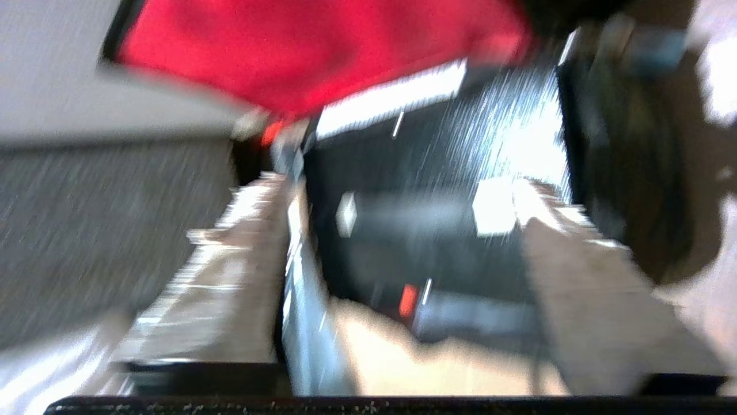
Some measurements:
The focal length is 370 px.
How far off is the point at (136,241) from whoever took this picture? Roughly is fine. Reply in plain English.
579 millimeters.
Which of the point at (138,159) or the point at (258,170) is the shorter distance from the camera? Reply in plain English.
The point at (138,159) is nearer the lens.
Estimate how far from the lens the point at (87,112) is. Roughly is fine. Reply in plain English.
Estimated at 450 millimeters.
Identify whichever of the point at (31,235) and the point at (481,116) lies farther from the camera. Reply in plain English.
The point at (31,235), I'd say.
Let me know the depth of the point at (554,122). Roughly is fine. Reply in plain English.
Somewhere near 211 millimeters.
So how far is the point at (481,116) from the point at (87,112)? Roughly is fine. Reply in plain English.
Straight line: 471 millimeters.
